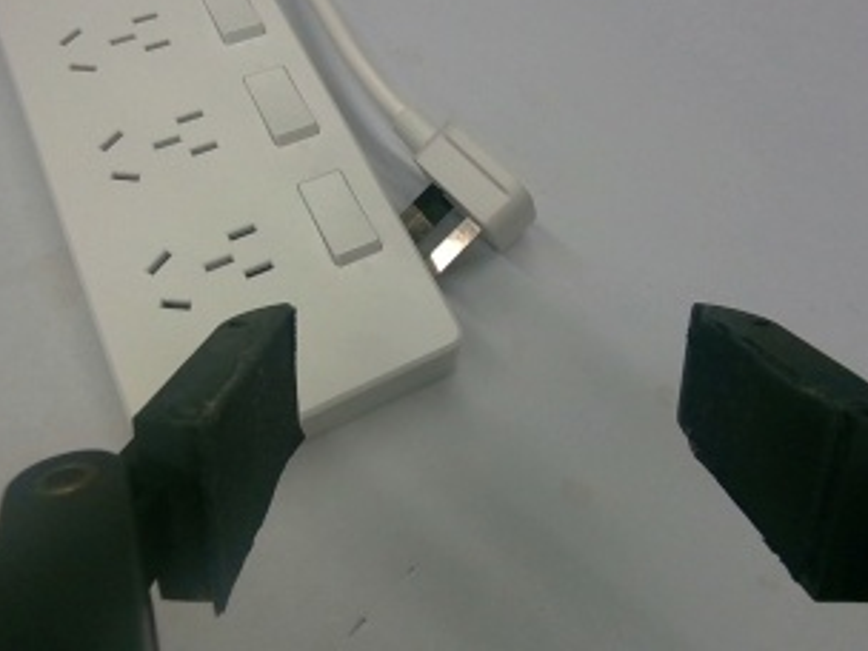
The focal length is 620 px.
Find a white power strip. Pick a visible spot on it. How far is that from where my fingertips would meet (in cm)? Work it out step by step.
Where the fingertips would meet: pixel (482, 343), depth ≈ 11.2 cm
White power strip: pixel (229, 215), depth ≈ 17.4 cm
Forward = object depth - fingertip depth = 17.4 - 11.2 = 6.2 cm
Right of the fingertips ≈ -6.6 cm
Down from the fingertips ≈ -3.2 cm
Distance = √(forward² + right² + down²) = √(6.2² + (-6.6)² + (-3.2)²) = 9.6 cm
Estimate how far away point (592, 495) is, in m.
0.178
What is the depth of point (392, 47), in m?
0.236
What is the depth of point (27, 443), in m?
0.167
